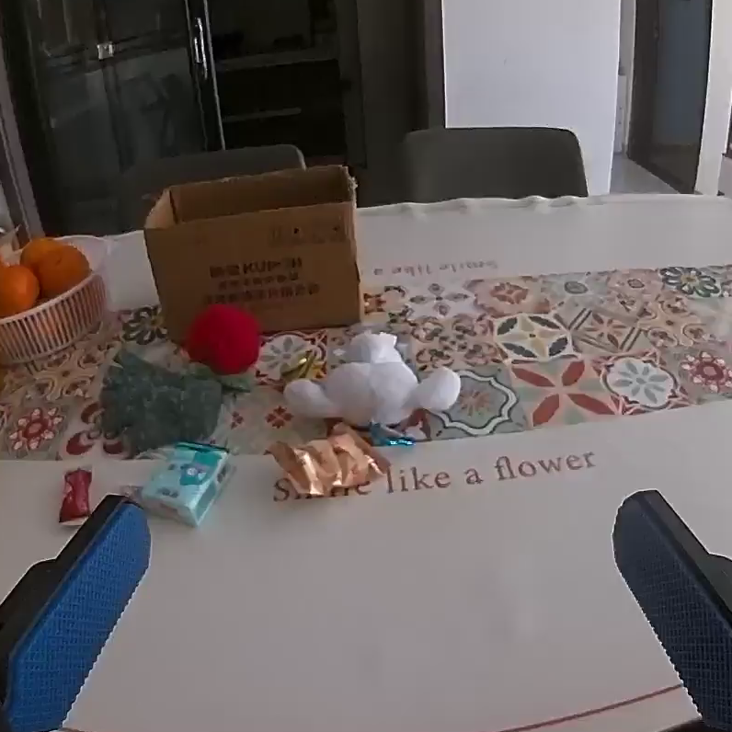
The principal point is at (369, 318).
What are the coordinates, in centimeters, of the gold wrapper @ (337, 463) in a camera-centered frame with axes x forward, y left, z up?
(44.7, 3.4, -10.4)

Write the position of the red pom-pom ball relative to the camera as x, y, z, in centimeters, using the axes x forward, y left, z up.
(54.9, 15.8, 0.0)

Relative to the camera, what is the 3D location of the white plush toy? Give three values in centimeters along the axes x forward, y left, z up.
(48.9, 0.6, -4.7)

